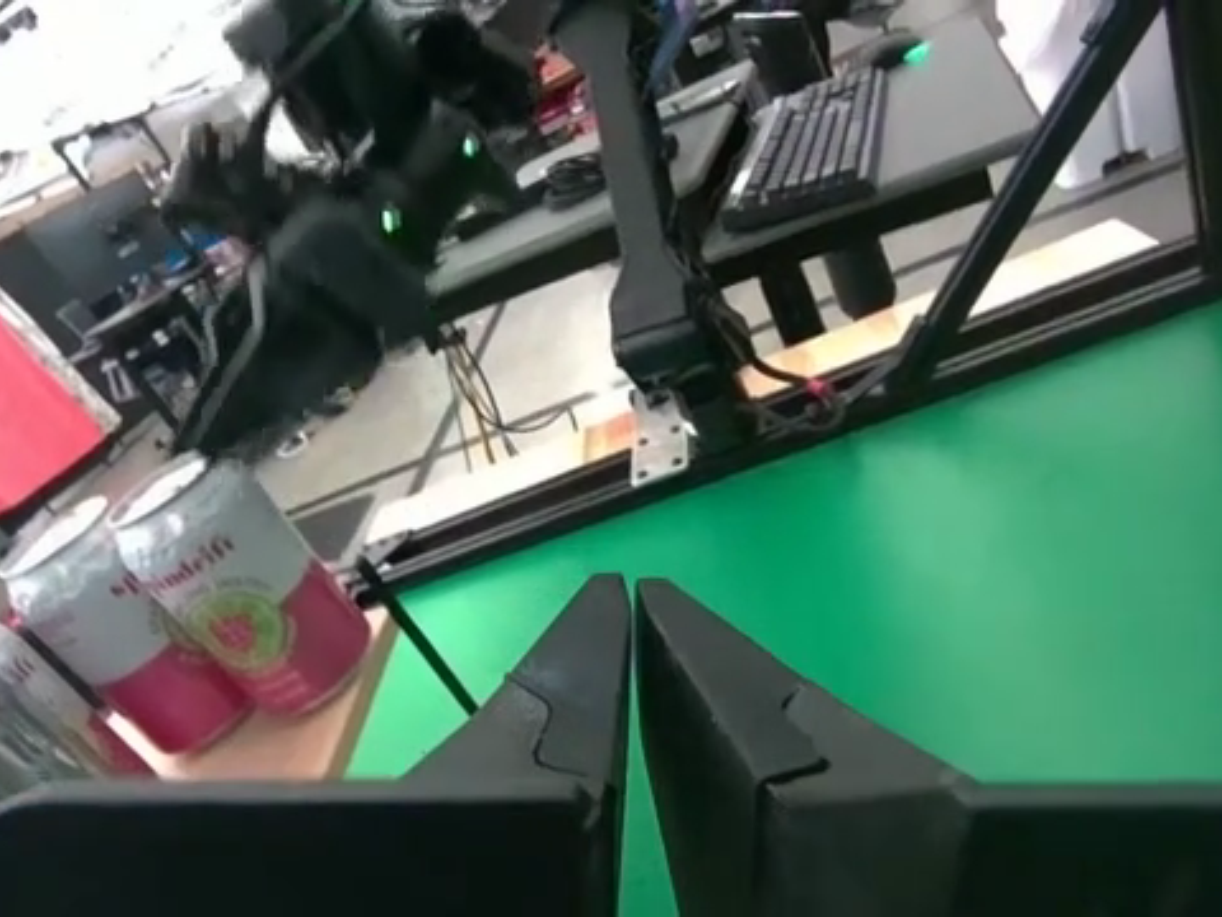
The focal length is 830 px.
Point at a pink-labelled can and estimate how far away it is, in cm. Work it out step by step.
Position in the image: (217, 551)
Endpoints: (154, 476), (330, 694)
Size in the image = √((330 − 154)² + (694 − 476)²) = 280 px
Actual size ≈ 12.6 cm
Distance = focal length × actual size / size in the image = 830 × 12.6 / 280 = 37.4 cm
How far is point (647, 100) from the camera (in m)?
0.610
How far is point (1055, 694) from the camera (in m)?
0.385
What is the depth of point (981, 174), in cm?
80.2
